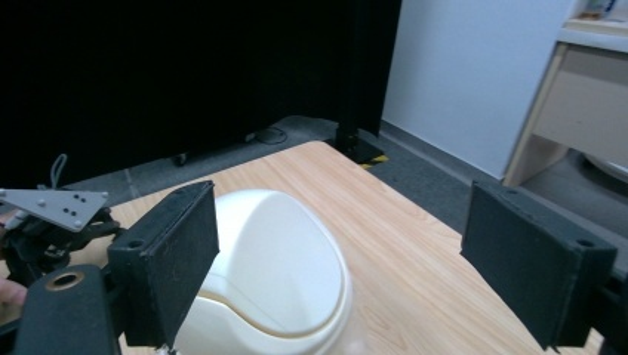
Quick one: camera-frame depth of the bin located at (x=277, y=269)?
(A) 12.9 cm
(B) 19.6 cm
B
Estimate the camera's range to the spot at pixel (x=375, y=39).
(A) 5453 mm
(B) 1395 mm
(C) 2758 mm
B
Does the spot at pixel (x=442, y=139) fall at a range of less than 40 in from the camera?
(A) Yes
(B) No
B
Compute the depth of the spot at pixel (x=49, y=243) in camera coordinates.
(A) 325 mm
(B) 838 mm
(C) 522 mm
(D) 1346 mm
A
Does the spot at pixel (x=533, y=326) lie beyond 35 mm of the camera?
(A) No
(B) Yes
B
